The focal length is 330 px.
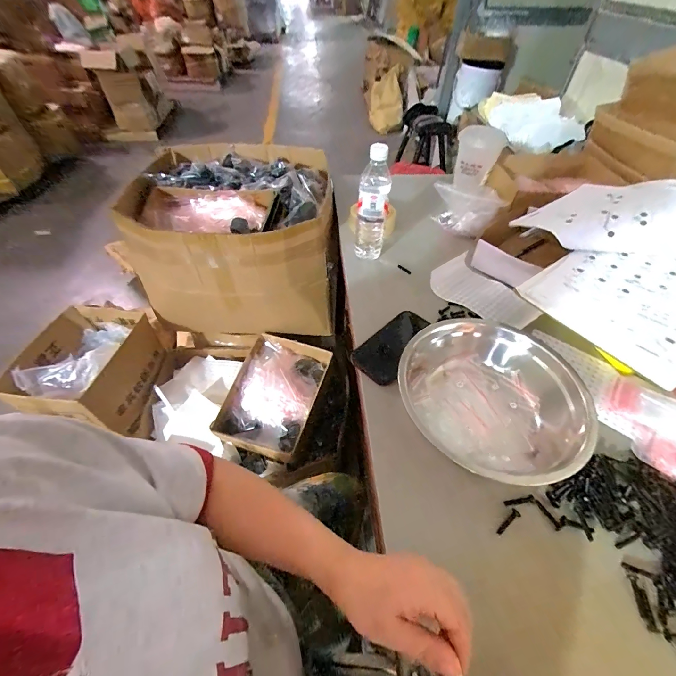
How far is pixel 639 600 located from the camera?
361mm

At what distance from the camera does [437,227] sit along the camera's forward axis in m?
0.821

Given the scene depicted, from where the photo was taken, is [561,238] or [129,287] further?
[129,287]

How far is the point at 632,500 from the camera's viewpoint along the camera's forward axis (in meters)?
0.417

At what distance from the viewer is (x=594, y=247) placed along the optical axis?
56.5 cm

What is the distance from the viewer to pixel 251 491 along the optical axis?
0.358 metres

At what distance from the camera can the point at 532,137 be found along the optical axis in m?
1.206

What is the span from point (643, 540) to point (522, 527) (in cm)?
14.1

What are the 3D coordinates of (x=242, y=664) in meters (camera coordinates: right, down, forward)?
(-0.079, 0.268, 0.272)

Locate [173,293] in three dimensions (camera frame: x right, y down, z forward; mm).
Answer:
(-457, -124, 916)

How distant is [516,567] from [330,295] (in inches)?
28.74

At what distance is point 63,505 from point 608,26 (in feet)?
6.502

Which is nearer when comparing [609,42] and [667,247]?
[667,247]

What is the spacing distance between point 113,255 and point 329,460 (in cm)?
192.7

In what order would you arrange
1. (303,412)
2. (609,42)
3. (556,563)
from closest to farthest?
(556,563) < (303,412) < (609,42)

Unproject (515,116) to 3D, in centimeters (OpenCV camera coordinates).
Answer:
(71.0, -88.8, 132.2)

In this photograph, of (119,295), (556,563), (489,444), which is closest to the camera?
(556,563)

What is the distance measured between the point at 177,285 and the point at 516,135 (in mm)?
1330

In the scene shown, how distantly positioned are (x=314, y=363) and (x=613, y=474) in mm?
721

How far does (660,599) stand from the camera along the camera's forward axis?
1.180 ft

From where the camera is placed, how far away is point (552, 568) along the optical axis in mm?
376

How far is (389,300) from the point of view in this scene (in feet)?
2.293

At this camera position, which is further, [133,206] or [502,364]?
[133,206]
